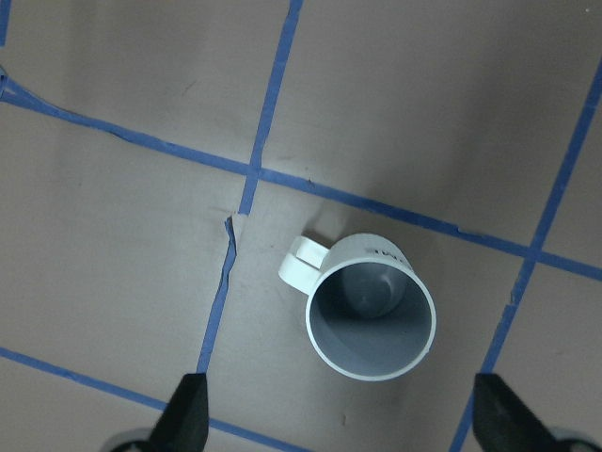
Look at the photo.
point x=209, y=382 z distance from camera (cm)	40.5
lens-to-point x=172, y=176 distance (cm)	37.3
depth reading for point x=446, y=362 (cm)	38.1
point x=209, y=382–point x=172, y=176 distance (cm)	19.2
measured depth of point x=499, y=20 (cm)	32.9
